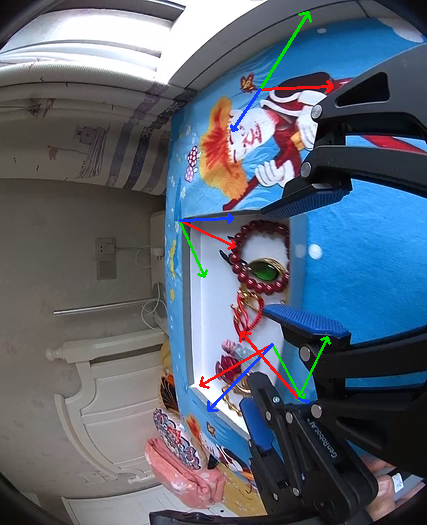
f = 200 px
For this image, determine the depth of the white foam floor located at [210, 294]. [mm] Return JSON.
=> {"result_mm": 289}
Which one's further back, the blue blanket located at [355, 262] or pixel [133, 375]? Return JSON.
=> {"result": "pixel [133, 375]"}
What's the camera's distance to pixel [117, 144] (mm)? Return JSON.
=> {"result_mm": 442}
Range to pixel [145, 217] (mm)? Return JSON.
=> {"result_mm": 856}
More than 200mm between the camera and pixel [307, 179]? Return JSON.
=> {"result": false}
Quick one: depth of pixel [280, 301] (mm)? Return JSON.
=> {"result_mm": 193}
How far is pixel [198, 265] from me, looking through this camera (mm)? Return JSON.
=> {"result_mm": 300}
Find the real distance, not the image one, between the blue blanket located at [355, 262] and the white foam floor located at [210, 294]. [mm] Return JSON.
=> {"result_mm": 200}
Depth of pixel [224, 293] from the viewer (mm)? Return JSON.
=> {"result_mm": 264}
